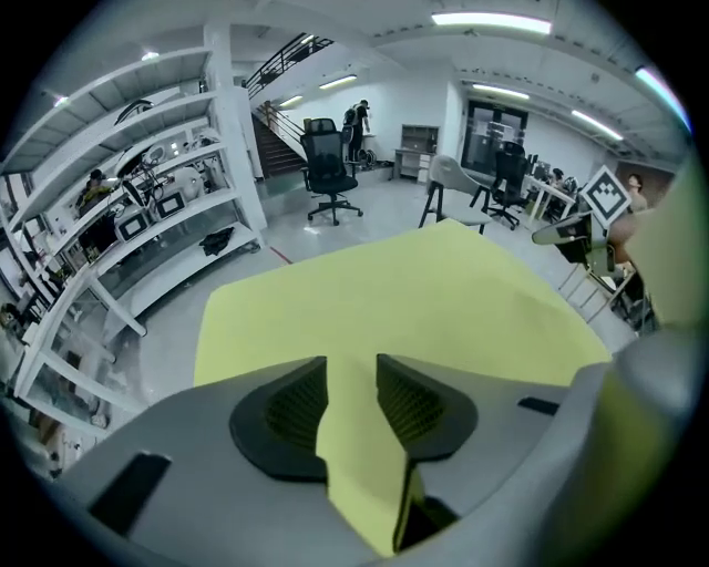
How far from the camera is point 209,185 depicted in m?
2.41

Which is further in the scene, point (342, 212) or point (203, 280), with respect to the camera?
point (342, 212)

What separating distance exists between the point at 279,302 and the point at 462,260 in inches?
13.51

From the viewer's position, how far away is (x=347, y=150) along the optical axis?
10.963 feet

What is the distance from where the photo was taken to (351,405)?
14.1 centimetres

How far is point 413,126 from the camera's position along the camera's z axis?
2.83 m

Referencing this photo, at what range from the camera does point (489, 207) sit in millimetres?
2088

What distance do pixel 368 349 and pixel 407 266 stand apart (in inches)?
6.60

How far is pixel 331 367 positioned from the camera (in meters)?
0.17

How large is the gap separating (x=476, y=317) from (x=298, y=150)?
5.51m

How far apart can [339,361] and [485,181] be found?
6639mm

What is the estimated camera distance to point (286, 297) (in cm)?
24.5

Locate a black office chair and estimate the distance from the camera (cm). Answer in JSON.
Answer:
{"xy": [329, 166], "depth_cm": 182.1}

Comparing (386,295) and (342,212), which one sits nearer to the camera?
(386,295)

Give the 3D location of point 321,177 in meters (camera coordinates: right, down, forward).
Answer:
(-0.373, -1.244, 1.889)

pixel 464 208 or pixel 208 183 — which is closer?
pixel 464 208

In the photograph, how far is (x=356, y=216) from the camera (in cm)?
201.9

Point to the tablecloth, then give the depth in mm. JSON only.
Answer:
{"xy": [398, 298], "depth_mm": 239}

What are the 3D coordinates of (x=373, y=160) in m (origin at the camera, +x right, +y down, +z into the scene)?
(0.496, -2.626, 3.269)
